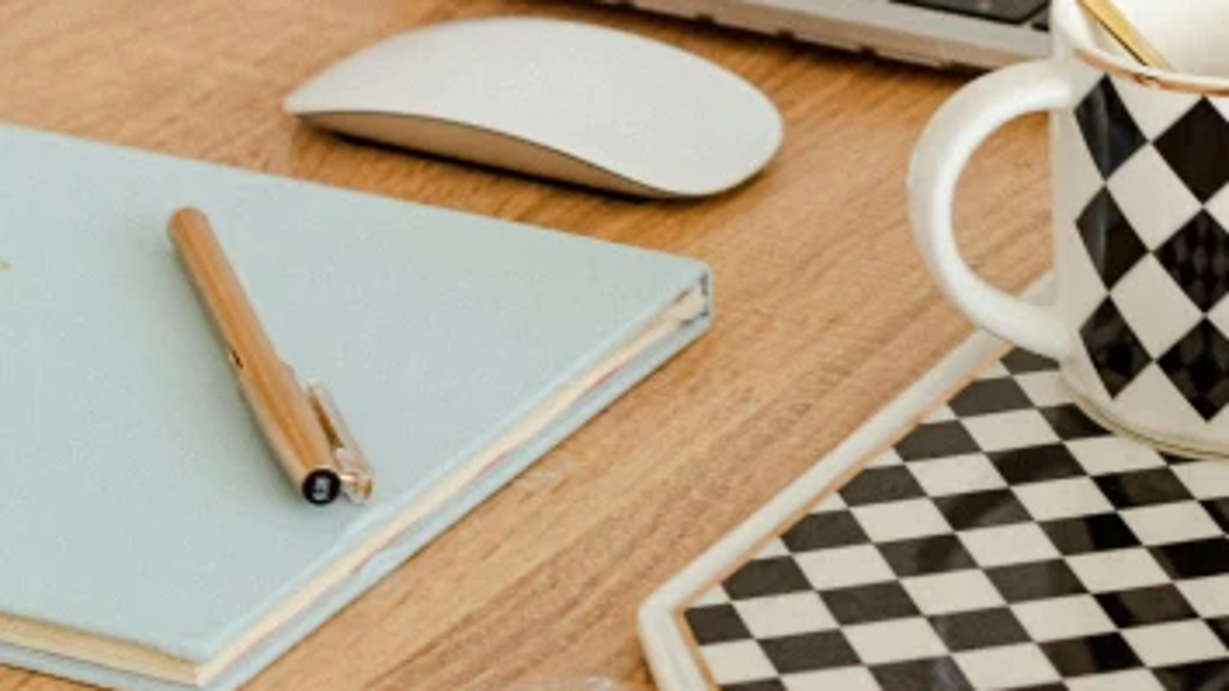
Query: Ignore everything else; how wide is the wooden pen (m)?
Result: About 0.010 m.
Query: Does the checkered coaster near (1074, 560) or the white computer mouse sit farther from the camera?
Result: The white computer mouse, by depth.
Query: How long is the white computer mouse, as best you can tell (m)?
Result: Estimated 0.104 m.
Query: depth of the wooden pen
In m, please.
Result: It's about 1.048 m away.
